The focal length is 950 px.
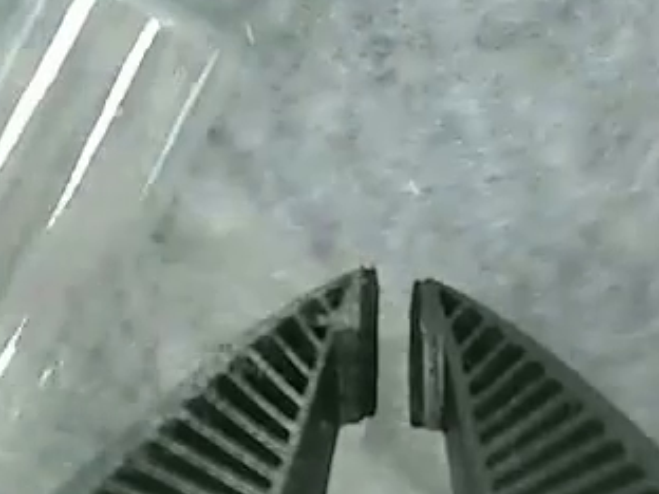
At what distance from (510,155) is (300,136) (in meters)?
0.043

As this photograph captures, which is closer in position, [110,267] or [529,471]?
[529,471]

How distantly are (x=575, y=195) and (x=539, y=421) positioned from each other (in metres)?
0.102

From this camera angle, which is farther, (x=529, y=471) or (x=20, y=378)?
(x=20, y=378)

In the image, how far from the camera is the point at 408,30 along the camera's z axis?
0.618 ft

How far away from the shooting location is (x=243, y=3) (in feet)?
0.607

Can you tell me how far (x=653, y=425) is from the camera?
20.8cm

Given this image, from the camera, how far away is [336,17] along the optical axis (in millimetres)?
187

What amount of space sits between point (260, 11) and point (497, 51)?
4.8 centimetres

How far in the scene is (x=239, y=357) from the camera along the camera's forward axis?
0.388 ft

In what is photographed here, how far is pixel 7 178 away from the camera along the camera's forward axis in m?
0.189

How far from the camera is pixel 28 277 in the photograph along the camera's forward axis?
0.193 metres

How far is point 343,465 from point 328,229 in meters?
0.050

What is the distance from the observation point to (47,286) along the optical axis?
194 millimetres

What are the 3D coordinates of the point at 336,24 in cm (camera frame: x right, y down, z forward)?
(0.1, -4.4, 18.7)

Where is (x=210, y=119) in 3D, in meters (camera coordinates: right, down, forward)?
(-0.023, -0.025, 0.189)

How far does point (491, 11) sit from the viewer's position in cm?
18.9

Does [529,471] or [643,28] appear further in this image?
[643,28]

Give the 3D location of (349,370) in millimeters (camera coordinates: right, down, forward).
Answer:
(3, 16, 126)

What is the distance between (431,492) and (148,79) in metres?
0.104
